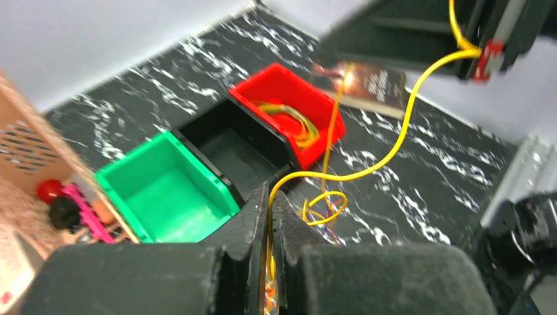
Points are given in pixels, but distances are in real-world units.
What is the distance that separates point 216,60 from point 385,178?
1.478 feet

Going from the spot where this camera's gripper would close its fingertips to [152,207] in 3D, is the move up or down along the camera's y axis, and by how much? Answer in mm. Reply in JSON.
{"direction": "down", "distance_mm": 57}

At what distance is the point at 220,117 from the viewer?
1.635ft

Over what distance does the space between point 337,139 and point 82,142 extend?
45.9 centimetres

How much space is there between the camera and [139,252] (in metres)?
0.033

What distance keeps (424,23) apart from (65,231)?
0.502 meters

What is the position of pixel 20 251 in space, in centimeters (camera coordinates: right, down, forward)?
(-31.3, 11.3, 34.6)

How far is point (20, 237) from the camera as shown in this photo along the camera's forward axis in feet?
1.181

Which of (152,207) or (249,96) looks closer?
(152,207)

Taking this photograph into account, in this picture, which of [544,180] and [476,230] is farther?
[544,180]

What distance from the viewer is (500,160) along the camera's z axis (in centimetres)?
53.1

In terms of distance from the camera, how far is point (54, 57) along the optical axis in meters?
0.526

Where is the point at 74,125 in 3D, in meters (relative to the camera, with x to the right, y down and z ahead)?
(-0.376, -0.067, 0.531)

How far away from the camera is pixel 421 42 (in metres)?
0.163

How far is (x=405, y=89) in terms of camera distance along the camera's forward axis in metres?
0.616

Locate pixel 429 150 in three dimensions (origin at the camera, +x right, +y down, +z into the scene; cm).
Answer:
(29.6, -1.8, 53.7)

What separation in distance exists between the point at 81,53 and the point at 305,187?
1.679 feet

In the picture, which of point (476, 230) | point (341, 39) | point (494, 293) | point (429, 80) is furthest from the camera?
point (429, 80)

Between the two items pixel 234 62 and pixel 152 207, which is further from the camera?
pixel 234 62

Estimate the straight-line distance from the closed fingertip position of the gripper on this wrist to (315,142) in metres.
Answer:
0.336

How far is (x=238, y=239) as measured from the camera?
0.081 m

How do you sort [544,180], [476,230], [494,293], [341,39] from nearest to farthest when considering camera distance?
[341,39] < [494,293] < [476,230] < [544,180]

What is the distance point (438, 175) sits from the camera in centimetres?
50.5

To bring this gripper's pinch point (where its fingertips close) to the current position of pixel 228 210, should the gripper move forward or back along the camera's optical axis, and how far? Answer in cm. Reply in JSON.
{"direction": "forward", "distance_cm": 25.8}

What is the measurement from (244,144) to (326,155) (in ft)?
0.490

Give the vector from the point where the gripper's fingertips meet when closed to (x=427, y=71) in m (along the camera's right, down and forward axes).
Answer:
(0.089, -0.067, 0.008)

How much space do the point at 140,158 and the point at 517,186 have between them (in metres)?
0.639
